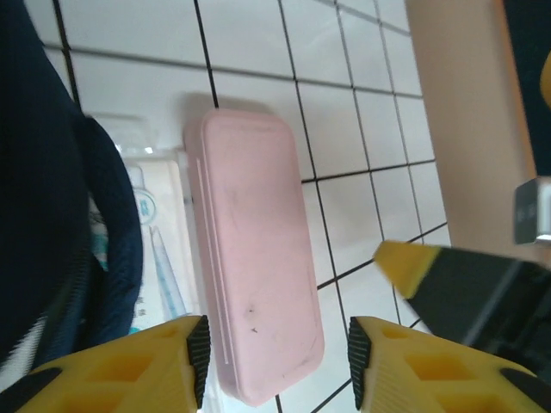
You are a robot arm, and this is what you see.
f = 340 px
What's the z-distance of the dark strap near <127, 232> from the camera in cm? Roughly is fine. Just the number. 18
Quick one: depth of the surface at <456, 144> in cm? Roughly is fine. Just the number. 56
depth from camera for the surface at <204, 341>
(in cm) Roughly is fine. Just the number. 9
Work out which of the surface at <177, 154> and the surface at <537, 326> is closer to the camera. surface at <537, 326>
